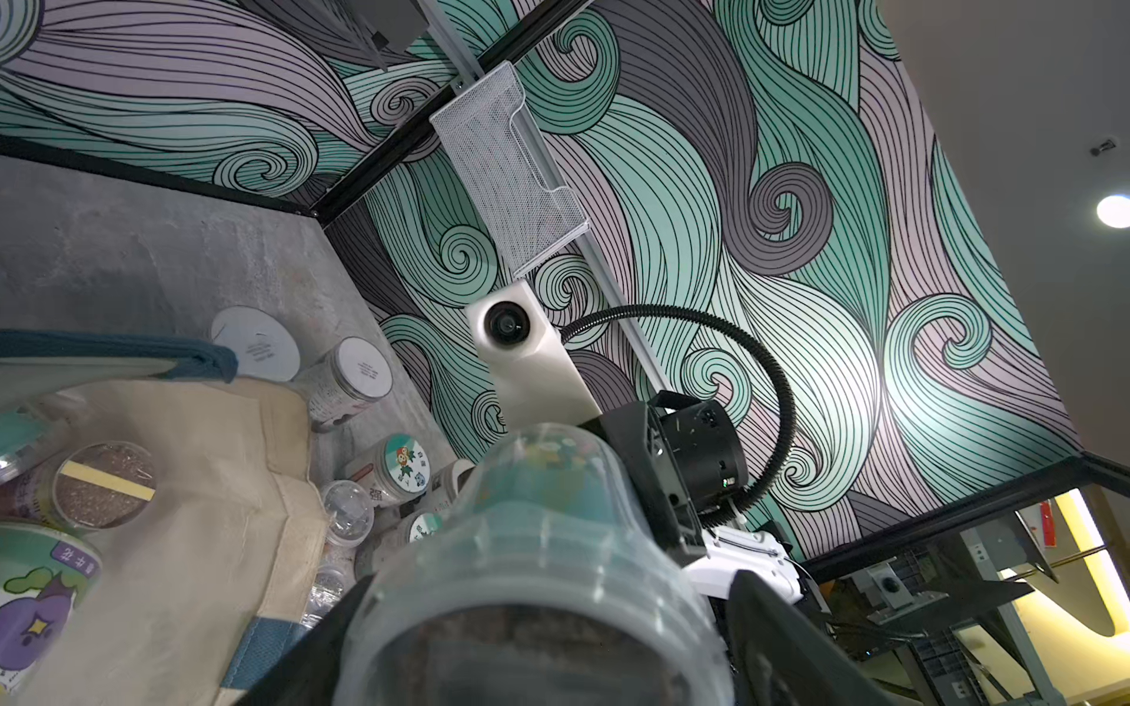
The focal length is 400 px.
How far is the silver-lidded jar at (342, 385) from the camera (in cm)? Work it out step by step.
True size ≈ 7.8 cm
Edge pixels: (322, 357), (361, 411)
Size in pixels = √((361 − 322)² + (411 − 357)²) = 67 px
Depth = focal length × true size ÷ size in pixels = 400 × 7.8 ÷ 67 = 46.6 cm
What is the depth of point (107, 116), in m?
0.434
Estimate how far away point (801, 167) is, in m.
0.614
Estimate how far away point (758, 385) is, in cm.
69.3
